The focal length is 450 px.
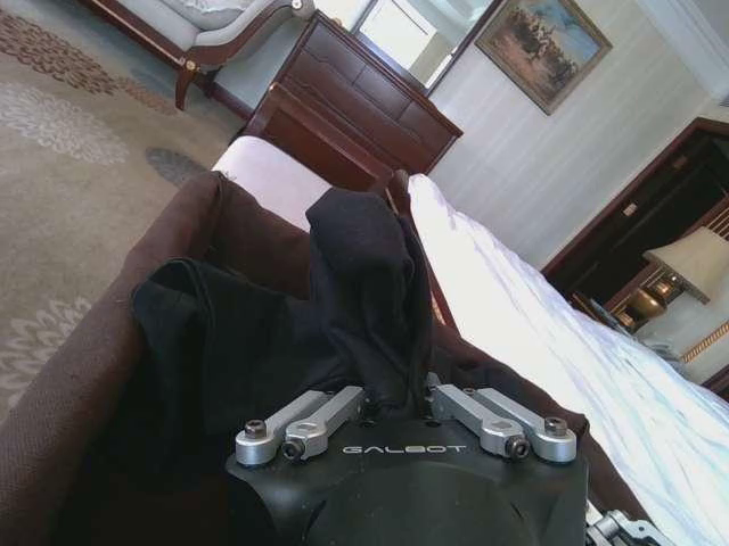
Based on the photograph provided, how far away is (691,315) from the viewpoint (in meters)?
2.675

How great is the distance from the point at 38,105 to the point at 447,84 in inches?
99.65

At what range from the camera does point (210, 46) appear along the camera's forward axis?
2295mm

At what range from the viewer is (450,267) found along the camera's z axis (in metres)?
0.911

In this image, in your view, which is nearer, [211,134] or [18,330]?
[18,330]

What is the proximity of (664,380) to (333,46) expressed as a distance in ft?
7.686

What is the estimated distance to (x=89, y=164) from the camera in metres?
1.430

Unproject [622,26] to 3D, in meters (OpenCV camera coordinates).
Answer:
(1.803, -1.771, 3.118)

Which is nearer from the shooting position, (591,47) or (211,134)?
(211,134)

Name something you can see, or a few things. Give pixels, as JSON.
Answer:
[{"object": "black short-sleeved T-shirt", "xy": [354, 273]}]

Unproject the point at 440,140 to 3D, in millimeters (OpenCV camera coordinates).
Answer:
(484, -897, 2902)

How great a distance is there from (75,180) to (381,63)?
191.5cm

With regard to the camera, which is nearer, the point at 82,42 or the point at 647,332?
the point at 82,42

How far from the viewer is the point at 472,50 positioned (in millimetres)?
3107

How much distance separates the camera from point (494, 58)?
3136 millimetres

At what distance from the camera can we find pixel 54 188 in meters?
1.227

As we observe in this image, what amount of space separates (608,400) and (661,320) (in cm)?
253.3

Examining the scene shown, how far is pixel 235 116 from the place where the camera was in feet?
9.914
